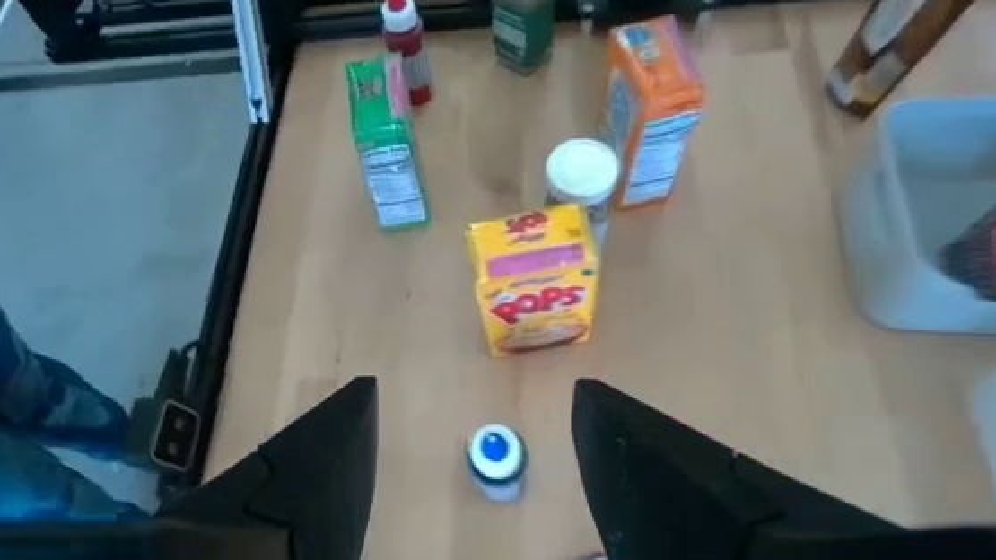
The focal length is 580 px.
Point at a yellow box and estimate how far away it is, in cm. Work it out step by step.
Position in the image: (532, 280)
Edge pixels: (474, 290), (597, 267)
Apparent size = sqrt((597 - 474)^2 + (290 - 267)^2) = 125 px
Real size: about 7.1 cm
Depth = focal length * real size / apparent size = 580 * 7.1 / 125 = 32.9 cm
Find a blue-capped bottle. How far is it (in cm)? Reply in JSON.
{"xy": [494, 456], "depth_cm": 30.9}
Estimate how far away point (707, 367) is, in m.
0.41
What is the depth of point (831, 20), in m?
0.52
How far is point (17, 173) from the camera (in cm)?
182.3
